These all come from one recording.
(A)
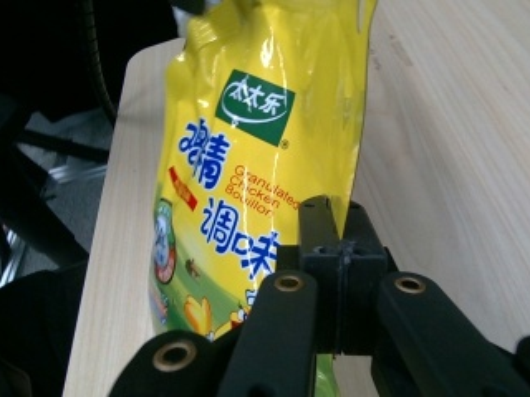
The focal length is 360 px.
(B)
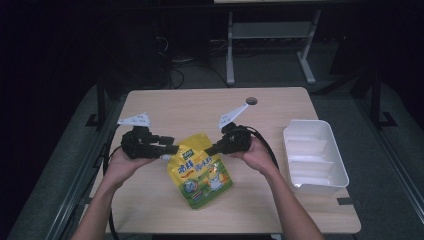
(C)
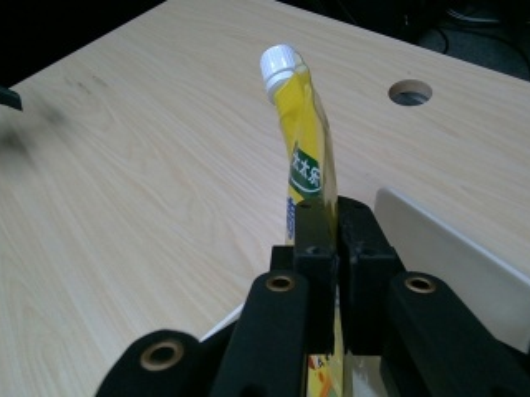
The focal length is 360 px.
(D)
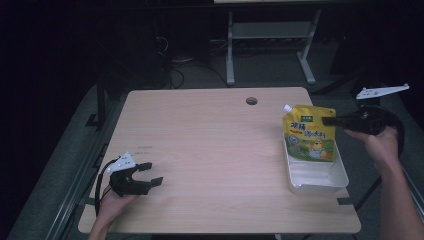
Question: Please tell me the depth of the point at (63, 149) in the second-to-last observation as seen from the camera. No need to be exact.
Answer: approx. 50 cm

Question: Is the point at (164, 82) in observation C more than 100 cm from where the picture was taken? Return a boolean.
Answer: false

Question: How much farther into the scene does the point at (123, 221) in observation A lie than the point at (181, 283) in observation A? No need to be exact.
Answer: approx. 13 cm

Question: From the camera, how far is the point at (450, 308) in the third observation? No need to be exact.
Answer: approx. 6 cm

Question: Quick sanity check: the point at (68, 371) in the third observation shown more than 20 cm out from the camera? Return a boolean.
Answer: true

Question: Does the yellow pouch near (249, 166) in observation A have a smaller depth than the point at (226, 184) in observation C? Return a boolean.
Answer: true

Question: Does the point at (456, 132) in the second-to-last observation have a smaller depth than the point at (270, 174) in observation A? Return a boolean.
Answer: false

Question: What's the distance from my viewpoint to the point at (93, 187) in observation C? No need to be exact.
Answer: approx. 44 cm

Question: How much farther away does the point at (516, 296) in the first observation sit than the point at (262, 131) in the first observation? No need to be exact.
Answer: approx. 5 cm

